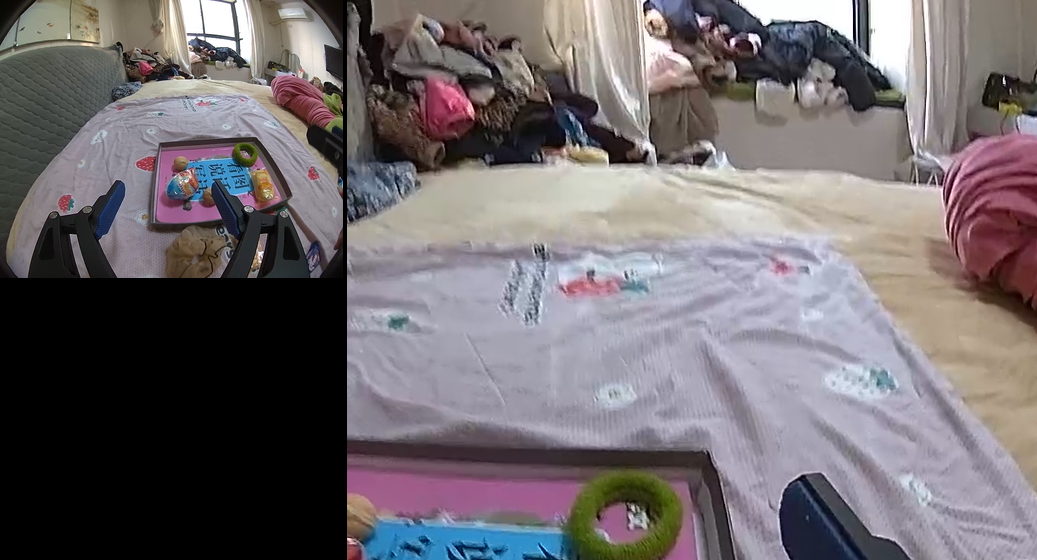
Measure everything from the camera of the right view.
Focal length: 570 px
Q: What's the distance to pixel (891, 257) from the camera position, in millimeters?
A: 931 millimeters
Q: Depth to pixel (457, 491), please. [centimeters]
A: 36.3 centimeters
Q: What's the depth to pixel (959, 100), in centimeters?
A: 275.2 centimeters
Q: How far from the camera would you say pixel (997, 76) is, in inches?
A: 106.4 inches
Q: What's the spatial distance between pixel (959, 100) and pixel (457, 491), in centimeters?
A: 312.3 centimeters
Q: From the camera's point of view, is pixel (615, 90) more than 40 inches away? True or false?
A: true
